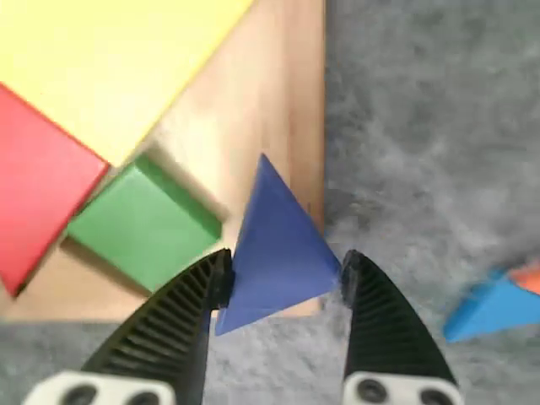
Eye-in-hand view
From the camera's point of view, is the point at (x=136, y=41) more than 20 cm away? no
